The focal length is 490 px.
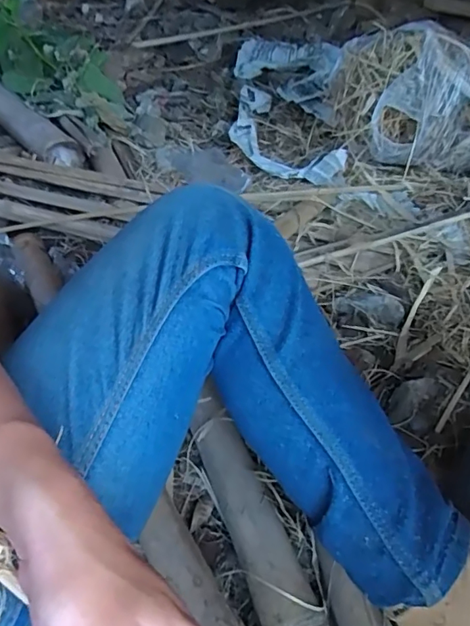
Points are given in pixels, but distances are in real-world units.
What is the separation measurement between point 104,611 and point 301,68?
1414 mm

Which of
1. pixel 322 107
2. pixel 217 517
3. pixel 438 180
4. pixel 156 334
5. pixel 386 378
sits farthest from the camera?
pixel 322 107

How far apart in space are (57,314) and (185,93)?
1054 mm

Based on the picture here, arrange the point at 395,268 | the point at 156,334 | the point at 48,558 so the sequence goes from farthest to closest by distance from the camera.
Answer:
the point at 395,268, the point at 156,334, the point at 48,558

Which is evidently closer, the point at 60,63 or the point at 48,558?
the point at 48,558

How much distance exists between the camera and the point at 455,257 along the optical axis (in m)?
0.761

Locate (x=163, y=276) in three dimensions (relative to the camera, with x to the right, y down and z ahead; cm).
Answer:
(-5.6, -2.8, 38.9)

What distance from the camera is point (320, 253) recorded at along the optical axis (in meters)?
0.713

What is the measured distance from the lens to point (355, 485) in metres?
0.373

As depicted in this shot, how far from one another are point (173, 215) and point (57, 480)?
23.4 cm

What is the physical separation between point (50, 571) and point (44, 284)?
575 millimetres

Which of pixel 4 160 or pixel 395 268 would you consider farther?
pixel 4 160

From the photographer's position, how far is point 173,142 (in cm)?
108.4

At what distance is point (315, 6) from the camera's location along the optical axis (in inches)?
68.85

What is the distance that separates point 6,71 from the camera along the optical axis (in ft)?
3.722

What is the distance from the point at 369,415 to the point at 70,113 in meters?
0.896

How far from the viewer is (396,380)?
0.635 m

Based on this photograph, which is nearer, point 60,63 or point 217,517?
point 217,517

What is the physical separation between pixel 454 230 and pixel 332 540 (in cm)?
61.5

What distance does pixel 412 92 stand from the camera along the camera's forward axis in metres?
0.822

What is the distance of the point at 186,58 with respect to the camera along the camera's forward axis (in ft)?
4.768

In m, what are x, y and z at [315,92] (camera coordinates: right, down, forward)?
(0.193, -0.525, 1.161)

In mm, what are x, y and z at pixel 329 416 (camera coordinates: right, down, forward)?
(76, 82, 384)
